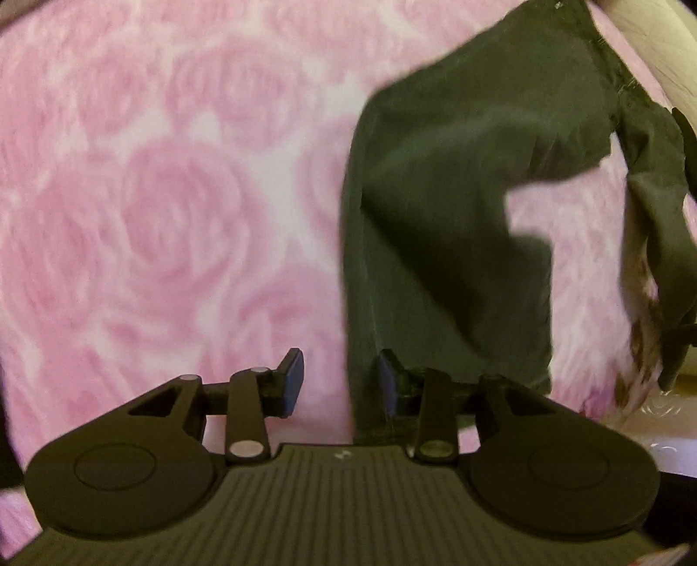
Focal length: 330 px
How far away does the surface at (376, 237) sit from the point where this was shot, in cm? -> 20.8 centimeters.
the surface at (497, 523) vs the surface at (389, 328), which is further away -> The surface at (389, 328).
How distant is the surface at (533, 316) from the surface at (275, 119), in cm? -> 24.9 centimeters.
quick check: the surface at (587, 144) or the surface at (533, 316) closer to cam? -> The surface at (533, 316).
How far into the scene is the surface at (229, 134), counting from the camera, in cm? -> 21.0 centimeters.
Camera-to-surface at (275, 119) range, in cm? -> 21.9 centimeters.
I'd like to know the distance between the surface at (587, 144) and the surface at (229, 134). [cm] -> 36.6 centimeters.
